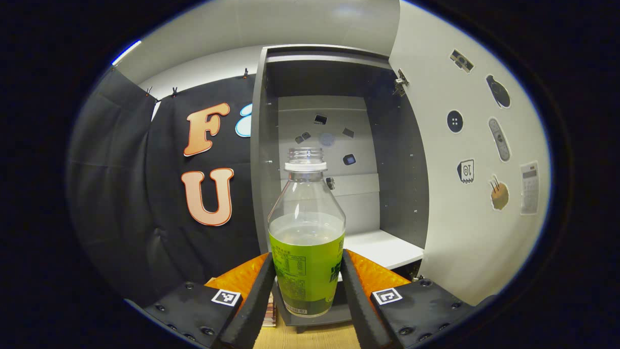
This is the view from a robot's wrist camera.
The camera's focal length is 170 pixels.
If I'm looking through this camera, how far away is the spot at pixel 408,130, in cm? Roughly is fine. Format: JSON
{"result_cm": 37}

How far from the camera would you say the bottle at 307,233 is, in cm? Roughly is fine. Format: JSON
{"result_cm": 10}

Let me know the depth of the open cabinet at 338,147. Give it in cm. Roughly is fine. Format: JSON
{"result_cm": 59}

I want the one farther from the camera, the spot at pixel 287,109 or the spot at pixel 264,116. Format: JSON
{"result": "spot at pixel 287,109"}

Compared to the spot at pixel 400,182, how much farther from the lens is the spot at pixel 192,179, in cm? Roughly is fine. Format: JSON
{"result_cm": 21}

